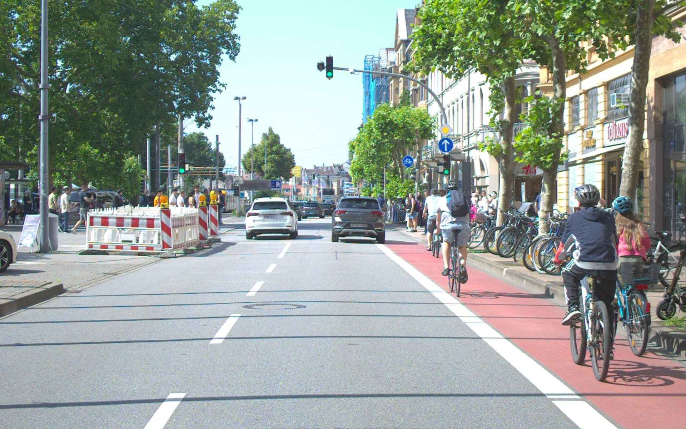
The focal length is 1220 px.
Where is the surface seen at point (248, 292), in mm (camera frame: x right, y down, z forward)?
(-1403, 1246, 18521)

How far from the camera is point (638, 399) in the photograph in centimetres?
938

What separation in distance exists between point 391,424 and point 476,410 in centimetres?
85

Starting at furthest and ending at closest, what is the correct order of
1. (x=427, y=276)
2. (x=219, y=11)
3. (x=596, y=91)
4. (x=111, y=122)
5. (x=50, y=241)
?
(x=111, y=122) → (x=219, y=11) → (x=596, y=91) → (x=50, y=241) → (x=427, y=276)

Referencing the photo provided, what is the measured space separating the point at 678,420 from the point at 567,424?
2.99ft

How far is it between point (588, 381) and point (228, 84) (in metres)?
53.2

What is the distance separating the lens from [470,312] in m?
16.0

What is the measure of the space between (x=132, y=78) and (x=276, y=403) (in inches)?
2047

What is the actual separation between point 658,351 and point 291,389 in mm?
4429

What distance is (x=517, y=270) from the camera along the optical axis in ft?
77.7

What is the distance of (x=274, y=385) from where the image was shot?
973cm

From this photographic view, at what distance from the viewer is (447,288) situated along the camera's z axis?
20.1 metres

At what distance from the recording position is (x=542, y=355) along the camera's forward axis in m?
11.8

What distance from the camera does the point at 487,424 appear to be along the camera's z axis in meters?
8.24

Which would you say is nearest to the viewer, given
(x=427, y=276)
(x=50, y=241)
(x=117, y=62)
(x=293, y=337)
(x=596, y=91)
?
(x=293, y=337)

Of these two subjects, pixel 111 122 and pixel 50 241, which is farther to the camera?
pixel 111 122

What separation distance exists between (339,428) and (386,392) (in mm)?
1418

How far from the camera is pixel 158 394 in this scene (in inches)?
363

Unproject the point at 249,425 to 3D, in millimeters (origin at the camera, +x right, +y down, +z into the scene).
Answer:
(-598, 1411, 8071)

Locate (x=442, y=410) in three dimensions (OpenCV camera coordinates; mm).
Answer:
(727, 1426, 8766)

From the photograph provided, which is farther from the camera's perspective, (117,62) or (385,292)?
(117,62)

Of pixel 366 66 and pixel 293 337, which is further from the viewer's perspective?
pixel 366 66

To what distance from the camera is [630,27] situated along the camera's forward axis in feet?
62.9
